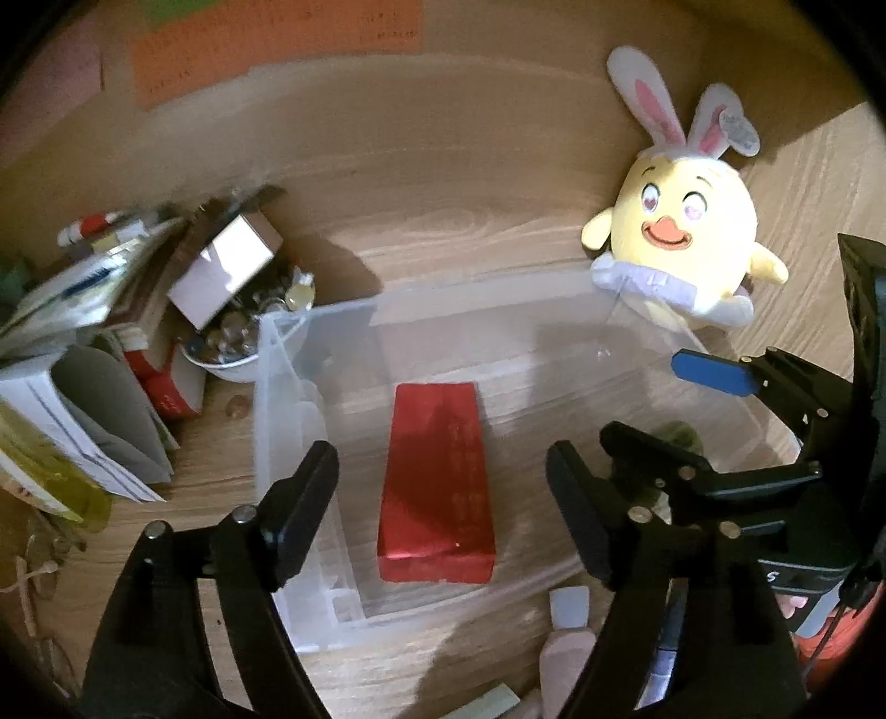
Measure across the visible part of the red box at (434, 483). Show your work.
True size ≈ 5.3 cm
Edges: (384, 483), (487, 483)
Size in pixels = 487 − 384 = 103 px
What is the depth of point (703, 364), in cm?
15.2
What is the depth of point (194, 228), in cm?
14.7
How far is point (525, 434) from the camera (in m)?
0.217
